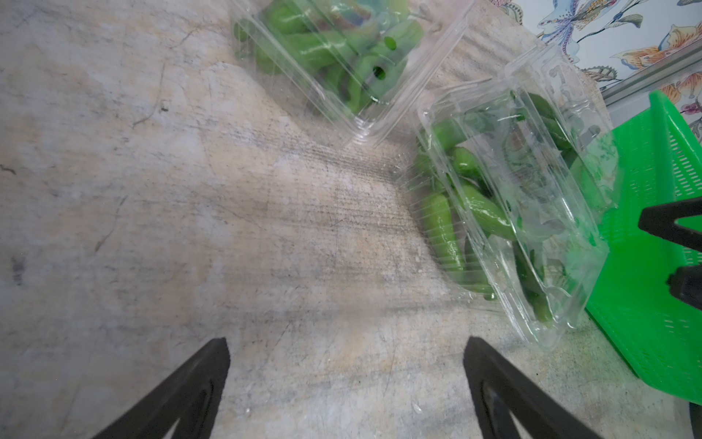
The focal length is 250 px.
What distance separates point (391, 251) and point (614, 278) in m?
0.24

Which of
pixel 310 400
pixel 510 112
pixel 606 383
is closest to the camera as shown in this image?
pixel 310 400

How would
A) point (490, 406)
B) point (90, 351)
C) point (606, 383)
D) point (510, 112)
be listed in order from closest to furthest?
point (490, 406) < point (90, 351) < point (510, 112) < point (606, 383)

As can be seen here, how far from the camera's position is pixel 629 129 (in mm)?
349

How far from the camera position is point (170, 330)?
0.12 metres

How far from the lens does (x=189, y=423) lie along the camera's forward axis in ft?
0.26

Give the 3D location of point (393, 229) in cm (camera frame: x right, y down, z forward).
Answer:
(3.7, 1.1, 19.7)

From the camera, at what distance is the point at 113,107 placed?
132 mm

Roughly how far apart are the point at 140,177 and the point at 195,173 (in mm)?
25

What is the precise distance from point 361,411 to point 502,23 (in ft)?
1.80

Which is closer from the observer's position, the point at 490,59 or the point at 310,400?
the point at 310,400

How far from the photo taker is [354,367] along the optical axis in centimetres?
15.6

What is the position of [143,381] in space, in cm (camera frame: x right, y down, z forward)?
(-9.2, 7.1, 11.1)

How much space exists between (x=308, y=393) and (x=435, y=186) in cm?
15.5

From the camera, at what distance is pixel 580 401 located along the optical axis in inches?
9.78

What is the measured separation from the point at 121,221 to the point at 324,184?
0.11 metres

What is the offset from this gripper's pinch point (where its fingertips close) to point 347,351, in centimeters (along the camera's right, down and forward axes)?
(0.0, 3.1, 6.1)

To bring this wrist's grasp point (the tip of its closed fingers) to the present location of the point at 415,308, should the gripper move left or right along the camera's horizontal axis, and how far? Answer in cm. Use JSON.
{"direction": "right", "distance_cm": 5.1}

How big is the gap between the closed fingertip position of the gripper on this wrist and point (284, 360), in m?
0.06

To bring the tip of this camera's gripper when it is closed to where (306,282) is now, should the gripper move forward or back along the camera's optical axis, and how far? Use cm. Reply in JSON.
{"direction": "forward", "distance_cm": 6.0}

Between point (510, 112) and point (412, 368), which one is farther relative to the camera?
point (510, 112)

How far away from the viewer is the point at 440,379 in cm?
18.2

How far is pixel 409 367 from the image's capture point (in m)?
0.17

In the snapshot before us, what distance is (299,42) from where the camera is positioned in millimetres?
154

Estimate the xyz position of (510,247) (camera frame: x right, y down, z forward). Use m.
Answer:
(0.121, 0.023, 0.182)

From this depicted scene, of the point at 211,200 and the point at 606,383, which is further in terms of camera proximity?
the point at 606,383

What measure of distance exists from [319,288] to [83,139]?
0.471 ft
